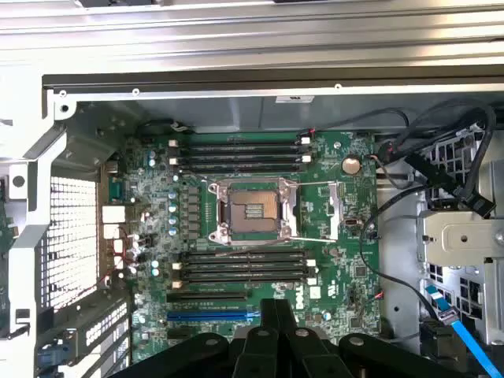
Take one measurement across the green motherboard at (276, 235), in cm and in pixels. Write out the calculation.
True size ≈ 26.7 cm
Opposite edges: (128, 250), (360, 228)
Apparent size = √((360 - 128)² + (250 - 228)²) = 233 px
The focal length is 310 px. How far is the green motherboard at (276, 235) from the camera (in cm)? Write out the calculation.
Distance = focal length × true size / apparent size = 310 × 26.7 / 233 = 35.5 cm
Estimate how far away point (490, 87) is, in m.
0.209
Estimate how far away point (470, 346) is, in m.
0.243
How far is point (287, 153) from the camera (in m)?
0.357
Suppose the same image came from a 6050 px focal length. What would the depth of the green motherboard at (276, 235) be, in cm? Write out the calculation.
Distance = focal length × true size / apparent size = 6050 × 26.7 / 233 = 693.3 cm
